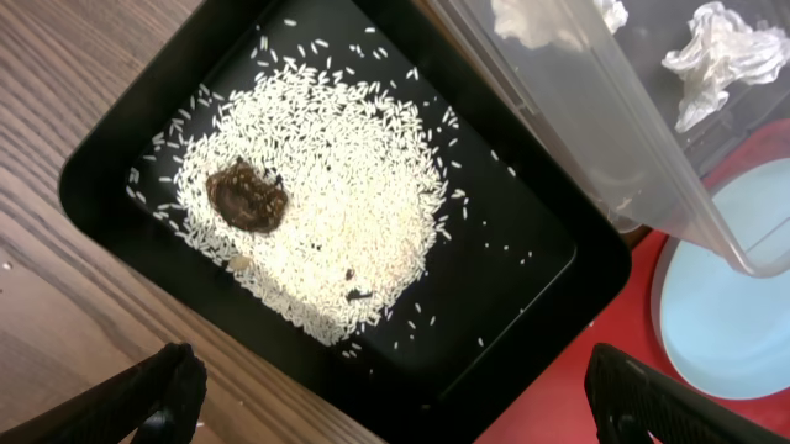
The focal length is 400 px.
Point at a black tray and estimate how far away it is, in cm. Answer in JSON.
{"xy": [440, 387], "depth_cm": 28.6}
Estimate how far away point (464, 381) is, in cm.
28.3
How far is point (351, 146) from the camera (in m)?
0.235
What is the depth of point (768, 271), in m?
0.177
